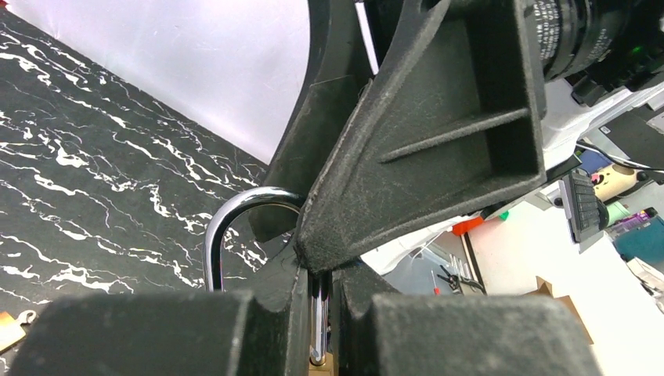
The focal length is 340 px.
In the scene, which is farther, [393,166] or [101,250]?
[101,250]

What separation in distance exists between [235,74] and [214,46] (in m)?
0.064

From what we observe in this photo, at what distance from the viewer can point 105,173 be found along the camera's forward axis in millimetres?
530

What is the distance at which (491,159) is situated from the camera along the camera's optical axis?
0.116 metres

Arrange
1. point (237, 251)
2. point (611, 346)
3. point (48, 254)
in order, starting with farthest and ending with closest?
point (611, 346), point (237, 251), point (48, 254)

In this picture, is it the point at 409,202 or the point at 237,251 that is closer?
the point at 409,202

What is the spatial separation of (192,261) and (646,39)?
55.5 cm

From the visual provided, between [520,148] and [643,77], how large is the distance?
142 mm

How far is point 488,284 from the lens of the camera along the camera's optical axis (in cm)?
250.3

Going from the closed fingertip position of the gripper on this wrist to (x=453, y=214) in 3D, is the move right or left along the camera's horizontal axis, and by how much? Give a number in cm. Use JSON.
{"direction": "right", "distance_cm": 4.2}

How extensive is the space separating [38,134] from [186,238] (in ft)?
0.870

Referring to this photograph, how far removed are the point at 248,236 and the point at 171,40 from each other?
40.5 centimetres

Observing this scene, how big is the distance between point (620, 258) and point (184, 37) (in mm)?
2496

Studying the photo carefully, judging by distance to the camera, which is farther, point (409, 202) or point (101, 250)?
point (101, 250)

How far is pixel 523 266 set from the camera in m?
2.367

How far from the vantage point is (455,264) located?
3.421 ft

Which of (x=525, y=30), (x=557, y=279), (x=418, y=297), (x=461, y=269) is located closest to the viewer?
(x=418, y=297)

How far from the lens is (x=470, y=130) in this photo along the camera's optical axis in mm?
102

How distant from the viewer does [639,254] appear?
197.6 cm

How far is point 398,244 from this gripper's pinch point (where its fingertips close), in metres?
0.384

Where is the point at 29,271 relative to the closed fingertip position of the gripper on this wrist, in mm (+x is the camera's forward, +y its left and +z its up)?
(250, 352, -78)

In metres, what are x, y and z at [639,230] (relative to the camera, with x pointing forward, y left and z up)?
(2.030, -1.904, -0.239)

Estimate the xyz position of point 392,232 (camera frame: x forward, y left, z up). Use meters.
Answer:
(0.100, -0.020, -0.012)

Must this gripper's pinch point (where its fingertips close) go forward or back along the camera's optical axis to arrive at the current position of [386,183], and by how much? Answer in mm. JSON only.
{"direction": "back", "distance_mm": 51}

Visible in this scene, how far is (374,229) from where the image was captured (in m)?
0.099

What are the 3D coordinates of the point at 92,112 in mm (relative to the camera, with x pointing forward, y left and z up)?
(581, 406, 137)

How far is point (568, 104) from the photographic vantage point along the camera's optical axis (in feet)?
0.859
